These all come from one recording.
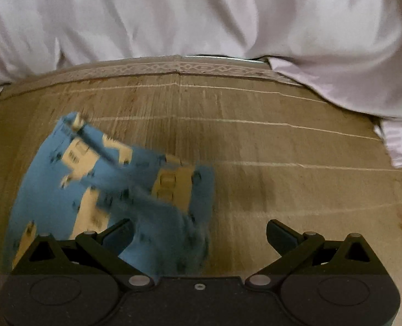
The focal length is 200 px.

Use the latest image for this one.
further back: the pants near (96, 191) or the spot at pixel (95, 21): the spot at pixel (95, 21)
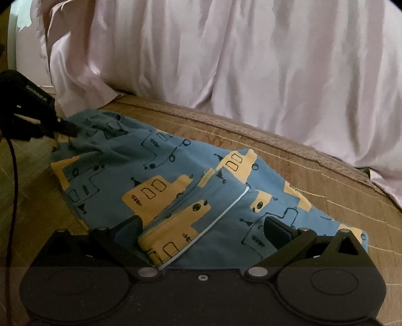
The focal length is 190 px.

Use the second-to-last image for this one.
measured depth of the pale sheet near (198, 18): 26.9 cm
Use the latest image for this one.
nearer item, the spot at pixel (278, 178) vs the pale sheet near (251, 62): the spot at pixel (278, 178)
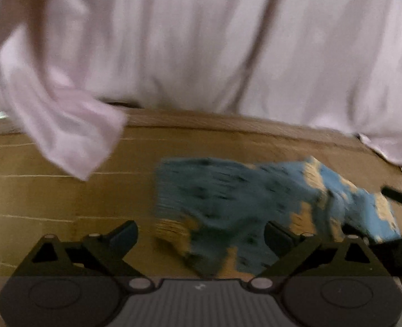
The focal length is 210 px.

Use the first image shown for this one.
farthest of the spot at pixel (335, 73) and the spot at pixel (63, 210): the spot at pixel (335, 73)
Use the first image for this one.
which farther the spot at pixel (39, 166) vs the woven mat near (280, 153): the woven mat near (280, 153)
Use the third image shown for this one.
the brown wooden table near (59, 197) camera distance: 20.8 cm
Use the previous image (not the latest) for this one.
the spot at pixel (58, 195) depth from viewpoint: 16.8 cm
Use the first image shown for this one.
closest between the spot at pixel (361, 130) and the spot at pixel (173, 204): the spot at pixel (173, 204)
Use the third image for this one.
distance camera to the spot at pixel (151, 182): 24.9 cm
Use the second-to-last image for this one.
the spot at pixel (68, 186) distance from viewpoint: 17.4 cm
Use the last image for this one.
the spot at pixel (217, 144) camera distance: 31.6 cm
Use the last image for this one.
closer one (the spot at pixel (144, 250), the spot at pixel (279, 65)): the spot at pixel (144, 250)
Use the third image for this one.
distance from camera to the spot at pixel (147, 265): 18.2 cm
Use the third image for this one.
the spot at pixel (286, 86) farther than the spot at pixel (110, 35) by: 13.0 cm
